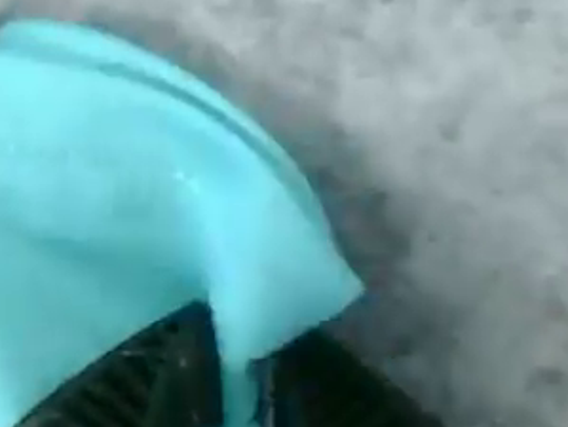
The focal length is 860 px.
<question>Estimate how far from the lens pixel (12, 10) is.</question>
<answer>10.5 centimeters</answer>
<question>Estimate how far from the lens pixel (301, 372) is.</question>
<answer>11.5 centimeters</answer>
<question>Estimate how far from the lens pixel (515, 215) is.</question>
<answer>11.2 centimeters</answer>
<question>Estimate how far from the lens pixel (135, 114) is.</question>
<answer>10.7 centimeters</answer>
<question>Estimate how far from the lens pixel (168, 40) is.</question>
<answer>10.5 centimeters</answer>
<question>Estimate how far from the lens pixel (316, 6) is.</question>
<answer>10.1 centimeters</answer>
